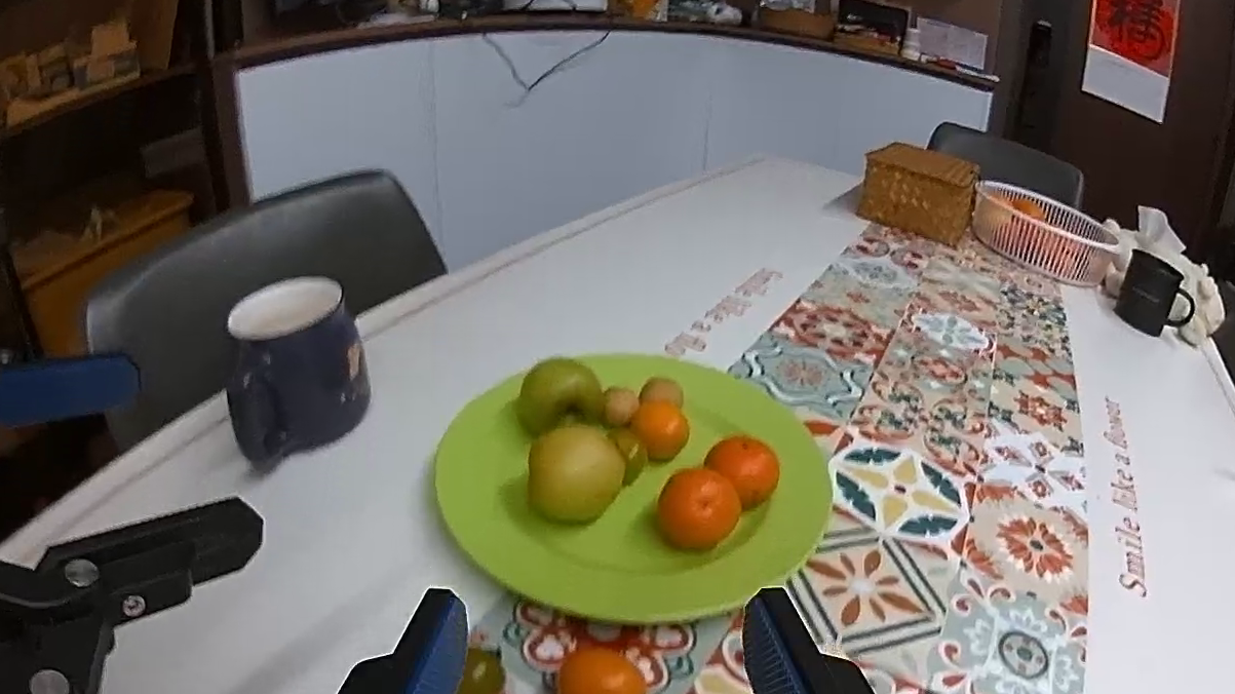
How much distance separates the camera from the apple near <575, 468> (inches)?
12.1

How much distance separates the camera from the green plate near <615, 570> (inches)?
11.9

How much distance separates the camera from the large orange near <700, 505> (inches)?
11.8

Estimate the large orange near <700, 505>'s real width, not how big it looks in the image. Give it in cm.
4.1

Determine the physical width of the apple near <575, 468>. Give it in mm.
48

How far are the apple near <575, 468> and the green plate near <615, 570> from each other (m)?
0.053

